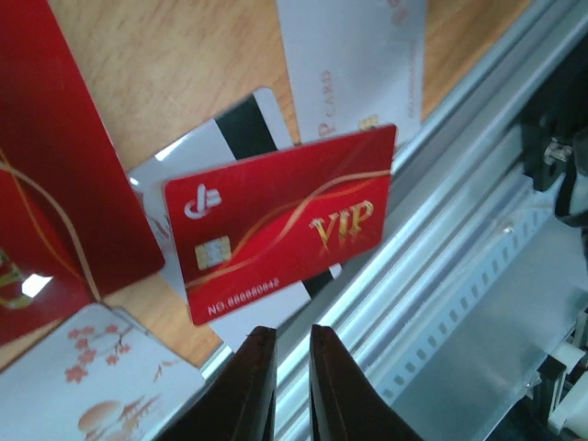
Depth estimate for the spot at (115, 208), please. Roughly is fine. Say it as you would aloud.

Nine centimetres

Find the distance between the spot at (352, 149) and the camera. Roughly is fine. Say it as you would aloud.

Twelve centimetres

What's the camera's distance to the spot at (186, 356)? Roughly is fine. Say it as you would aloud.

Twelve centimetres

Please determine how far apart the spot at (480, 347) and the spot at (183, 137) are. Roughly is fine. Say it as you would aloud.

Thirty-two centimetres

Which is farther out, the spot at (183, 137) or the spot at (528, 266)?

The spot at (528, 266)

